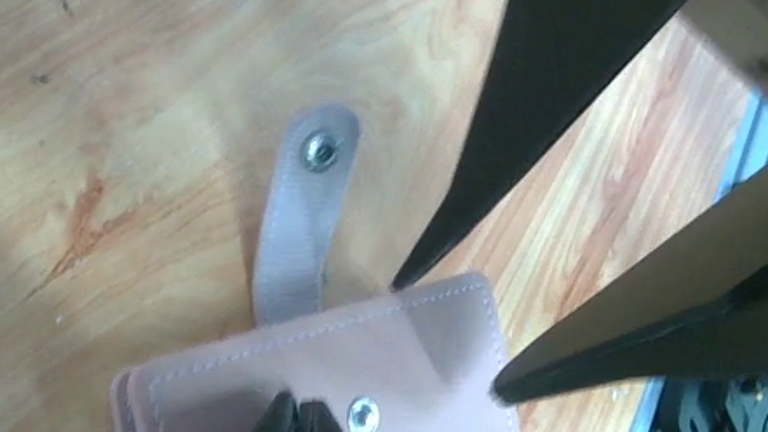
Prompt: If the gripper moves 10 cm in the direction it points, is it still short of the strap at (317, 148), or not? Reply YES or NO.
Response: NO

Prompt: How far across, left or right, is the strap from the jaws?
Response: 0.3 cm right or so.

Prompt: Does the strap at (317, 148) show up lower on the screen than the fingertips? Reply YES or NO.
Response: NO.

